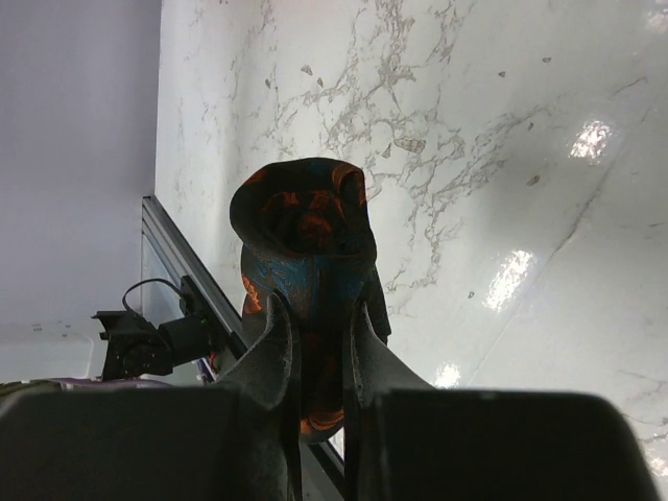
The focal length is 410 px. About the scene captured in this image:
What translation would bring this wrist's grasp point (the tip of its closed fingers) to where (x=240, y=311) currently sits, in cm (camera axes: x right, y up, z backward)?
(-11.3, -5.4, -36.2)

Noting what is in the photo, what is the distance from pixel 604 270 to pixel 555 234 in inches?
1.12

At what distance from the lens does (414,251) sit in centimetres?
28.4

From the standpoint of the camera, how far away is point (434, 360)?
0.944 feet

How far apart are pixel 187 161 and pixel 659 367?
1.792ft

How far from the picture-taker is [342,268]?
11.6 centimetres

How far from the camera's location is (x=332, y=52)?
313 millimetres

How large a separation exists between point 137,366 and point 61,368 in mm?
79

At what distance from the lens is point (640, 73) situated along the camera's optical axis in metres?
0.173

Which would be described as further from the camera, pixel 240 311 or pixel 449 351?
pixel 240 311

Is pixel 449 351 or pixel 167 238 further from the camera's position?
pixel 167 238

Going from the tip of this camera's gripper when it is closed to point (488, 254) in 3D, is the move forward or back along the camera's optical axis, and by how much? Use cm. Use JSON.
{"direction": "forward", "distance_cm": 9.3}

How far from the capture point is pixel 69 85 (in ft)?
1.897

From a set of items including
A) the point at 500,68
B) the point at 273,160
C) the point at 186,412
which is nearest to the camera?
the point at 186,412

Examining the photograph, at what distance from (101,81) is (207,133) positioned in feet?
0.776

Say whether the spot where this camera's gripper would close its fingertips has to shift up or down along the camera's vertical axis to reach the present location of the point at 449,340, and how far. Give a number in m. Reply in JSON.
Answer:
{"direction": "down", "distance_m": 0.040}

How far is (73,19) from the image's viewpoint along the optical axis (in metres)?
0.538

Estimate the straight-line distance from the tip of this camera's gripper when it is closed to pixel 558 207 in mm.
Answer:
139

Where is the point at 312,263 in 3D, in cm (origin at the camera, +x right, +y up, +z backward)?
(-0.6, -0.3, -11.6)

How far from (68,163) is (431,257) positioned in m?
0.623

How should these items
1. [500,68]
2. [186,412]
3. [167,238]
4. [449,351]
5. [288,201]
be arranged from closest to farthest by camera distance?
[186,412] → [288,201] → [500,68] → [449,351] → [167,238]

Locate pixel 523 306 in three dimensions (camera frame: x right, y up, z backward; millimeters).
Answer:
(109, -31, -231)

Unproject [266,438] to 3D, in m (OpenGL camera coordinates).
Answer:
(-0.008, -0.022, -0.047)

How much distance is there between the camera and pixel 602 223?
7.62 inches

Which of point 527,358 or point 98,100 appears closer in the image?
point 527,358

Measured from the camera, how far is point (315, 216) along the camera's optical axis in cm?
15.1

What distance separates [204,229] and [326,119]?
0.295m
